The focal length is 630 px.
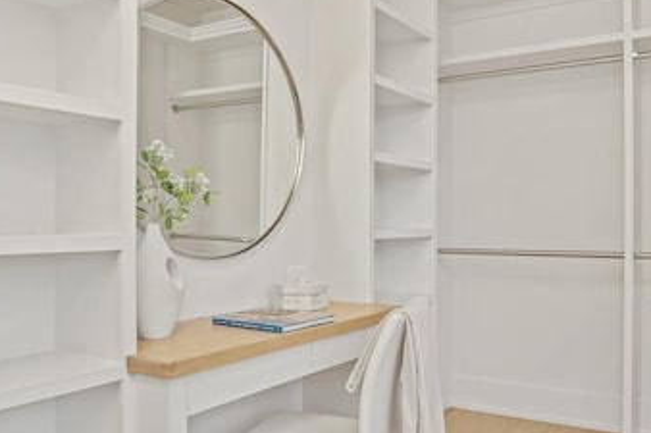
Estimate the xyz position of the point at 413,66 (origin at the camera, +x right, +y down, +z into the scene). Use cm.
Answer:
(41, -69, 289)

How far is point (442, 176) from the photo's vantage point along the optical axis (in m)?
3.63

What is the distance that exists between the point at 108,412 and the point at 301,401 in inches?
39.7

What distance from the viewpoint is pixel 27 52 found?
1.67 m

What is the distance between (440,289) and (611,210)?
107 cm

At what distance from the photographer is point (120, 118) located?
1.56m

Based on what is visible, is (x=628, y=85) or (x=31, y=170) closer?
(x=31, y=170)

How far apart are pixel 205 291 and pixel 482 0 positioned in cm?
224

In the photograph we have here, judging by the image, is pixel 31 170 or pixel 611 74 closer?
pixel 31 170

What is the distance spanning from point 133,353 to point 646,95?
2.63m

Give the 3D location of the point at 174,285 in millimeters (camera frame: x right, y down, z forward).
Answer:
(-399, 189, 1784)

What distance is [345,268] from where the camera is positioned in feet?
7.98

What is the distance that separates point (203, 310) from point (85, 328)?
0.52m

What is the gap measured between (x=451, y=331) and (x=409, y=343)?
77.3 inches

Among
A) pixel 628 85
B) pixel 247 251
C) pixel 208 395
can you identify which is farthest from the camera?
pixel 628 85

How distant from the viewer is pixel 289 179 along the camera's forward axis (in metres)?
2.44

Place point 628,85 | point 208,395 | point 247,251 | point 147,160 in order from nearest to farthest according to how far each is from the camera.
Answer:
point 208,395 < point 147,160 < point 247,251 < point 628,85

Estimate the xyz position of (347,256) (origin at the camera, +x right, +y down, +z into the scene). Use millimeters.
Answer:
(93, 155, 2429)

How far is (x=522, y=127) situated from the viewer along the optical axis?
132 inches

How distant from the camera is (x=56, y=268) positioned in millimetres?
1713

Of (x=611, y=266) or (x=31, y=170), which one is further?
(x=611, y=266)

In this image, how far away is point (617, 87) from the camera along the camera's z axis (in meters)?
3.03

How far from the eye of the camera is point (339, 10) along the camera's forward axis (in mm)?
2487
